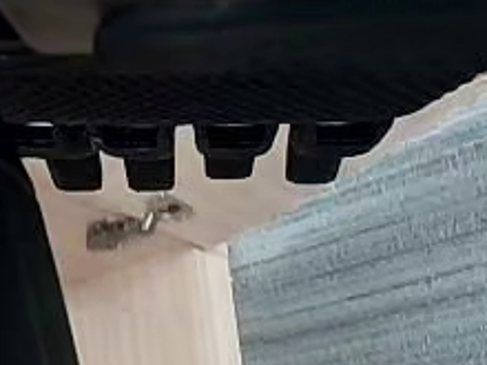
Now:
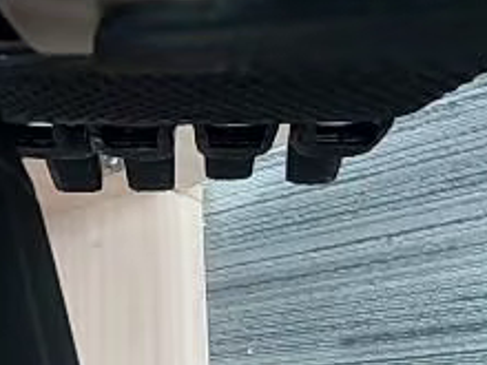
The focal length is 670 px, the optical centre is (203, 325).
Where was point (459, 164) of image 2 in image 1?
out of view
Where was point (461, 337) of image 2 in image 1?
out of view
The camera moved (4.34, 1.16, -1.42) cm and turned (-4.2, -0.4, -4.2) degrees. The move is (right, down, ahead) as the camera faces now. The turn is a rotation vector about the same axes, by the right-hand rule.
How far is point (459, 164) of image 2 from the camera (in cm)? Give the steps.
Match in image 1: out of view, so can't triangulate
Estimated depth: about 60.6 cm
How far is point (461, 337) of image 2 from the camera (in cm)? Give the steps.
Match in image 1: out of view, so can't triangulate
Estimated depth: about 59.5 cm
